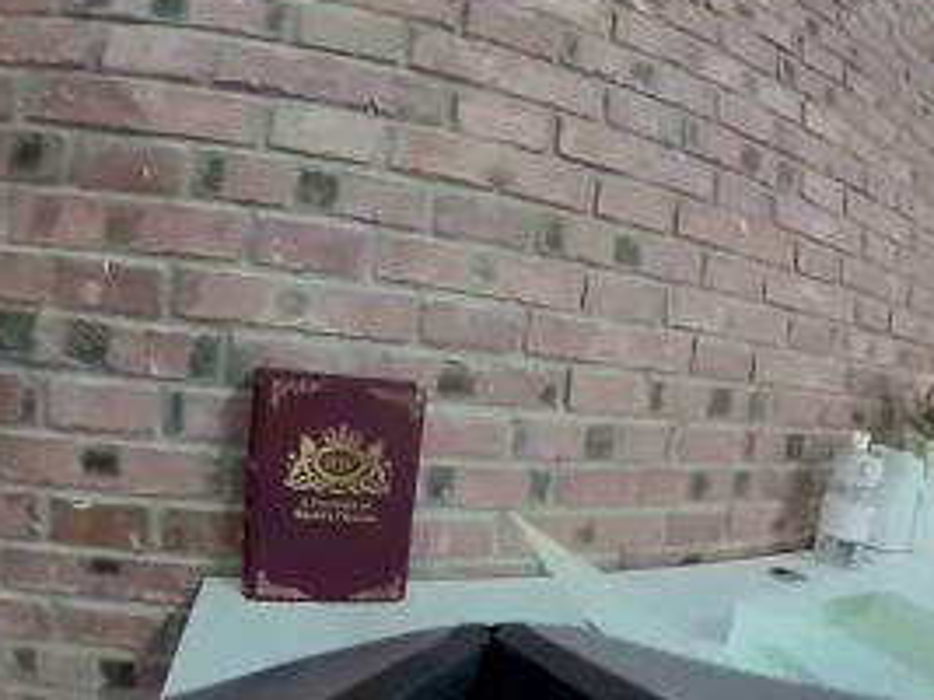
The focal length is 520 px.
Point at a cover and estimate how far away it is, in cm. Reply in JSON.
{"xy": [330, 439], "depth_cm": 46.6}
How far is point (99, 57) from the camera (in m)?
0.408
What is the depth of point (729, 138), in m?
0.661
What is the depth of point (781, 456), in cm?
73.6
